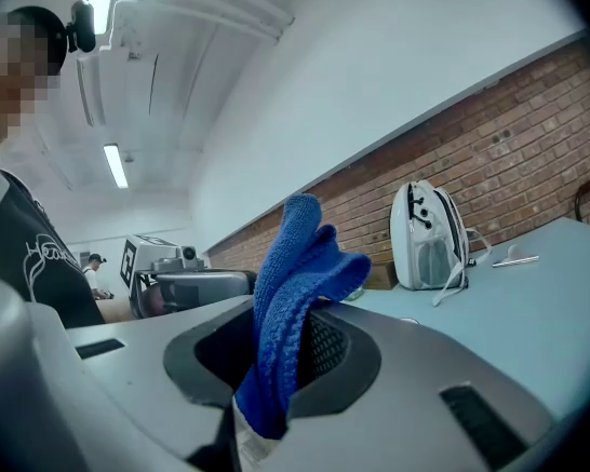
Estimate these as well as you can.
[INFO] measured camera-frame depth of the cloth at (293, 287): 9.1 cm.
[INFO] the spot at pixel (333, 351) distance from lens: 7.4 cm.
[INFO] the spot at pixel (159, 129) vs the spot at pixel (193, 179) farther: The spot at pixel (193, 179).
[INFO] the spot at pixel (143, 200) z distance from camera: 275.5 cm.
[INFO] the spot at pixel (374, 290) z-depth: 75.5 cm.
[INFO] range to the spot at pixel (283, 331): 8.3 cm.
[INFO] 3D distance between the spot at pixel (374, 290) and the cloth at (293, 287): 80.2 cm.
